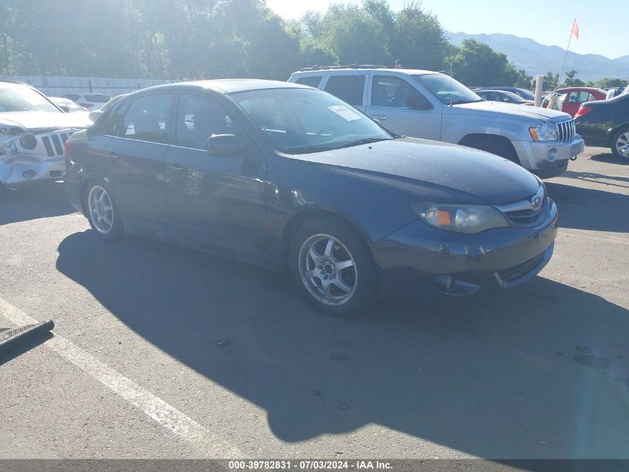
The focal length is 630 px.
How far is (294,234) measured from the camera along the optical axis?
15.3ft

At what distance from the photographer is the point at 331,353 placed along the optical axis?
402 centimetres

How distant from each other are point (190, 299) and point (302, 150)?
1482mm

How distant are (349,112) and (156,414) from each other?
137 inches

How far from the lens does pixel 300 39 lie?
63062 mm

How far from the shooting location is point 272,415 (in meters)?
3.32

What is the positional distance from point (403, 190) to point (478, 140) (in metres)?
5.30

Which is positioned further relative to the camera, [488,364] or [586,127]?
[586,127]

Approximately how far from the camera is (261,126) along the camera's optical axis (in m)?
5.04

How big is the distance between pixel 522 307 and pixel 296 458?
240 cm

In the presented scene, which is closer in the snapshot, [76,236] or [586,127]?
[76,236]

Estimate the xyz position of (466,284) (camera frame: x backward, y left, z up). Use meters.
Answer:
(-4.06, -0.98, -0.31)

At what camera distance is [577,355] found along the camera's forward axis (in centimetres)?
389

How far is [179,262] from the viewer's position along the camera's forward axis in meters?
6.01

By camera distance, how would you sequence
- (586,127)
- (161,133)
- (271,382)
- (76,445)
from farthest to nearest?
(586,127) > (161,133) > (271,382) > (76,445)

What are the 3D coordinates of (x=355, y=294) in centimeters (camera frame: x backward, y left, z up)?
(-435, -28, -40)

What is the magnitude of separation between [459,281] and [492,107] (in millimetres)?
6020

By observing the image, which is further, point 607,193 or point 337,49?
point 337,49

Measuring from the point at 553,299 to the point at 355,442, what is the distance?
245 cm

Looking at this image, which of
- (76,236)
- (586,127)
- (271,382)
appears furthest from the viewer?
(586,127)

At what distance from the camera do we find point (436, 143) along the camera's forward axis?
5465 millimetres

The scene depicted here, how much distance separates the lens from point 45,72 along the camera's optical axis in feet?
161

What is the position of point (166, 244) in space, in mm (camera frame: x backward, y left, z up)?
(-6589, 1539, -93)
